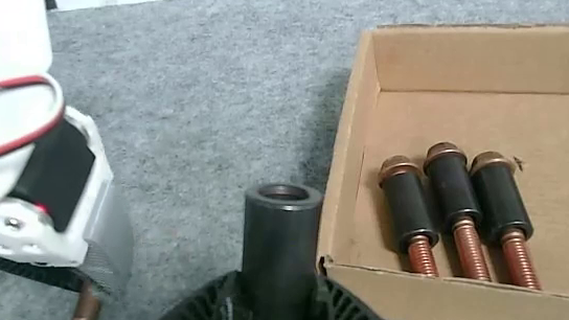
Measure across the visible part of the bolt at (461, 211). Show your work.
Actual size ≈ 1.5 cm
Edges: (443, 217), (479, 207)
Size in the image = √((479 - 443)² + (217 - 207)²) = 37 px
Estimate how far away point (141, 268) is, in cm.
21.8
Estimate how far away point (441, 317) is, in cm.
17.6
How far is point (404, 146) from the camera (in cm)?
24.9
